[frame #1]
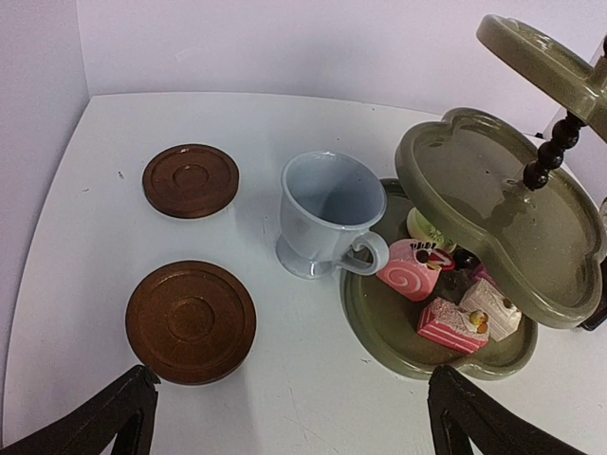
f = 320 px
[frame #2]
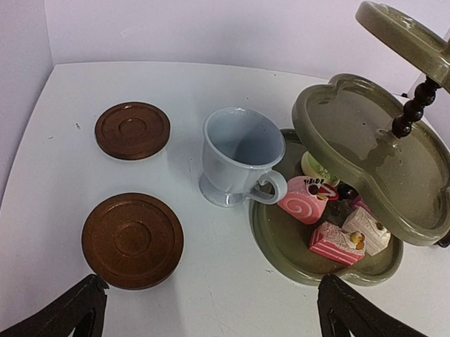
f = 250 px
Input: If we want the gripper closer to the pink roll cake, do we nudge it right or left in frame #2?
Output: right
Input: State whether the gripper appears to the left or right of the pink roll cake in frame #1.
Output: left
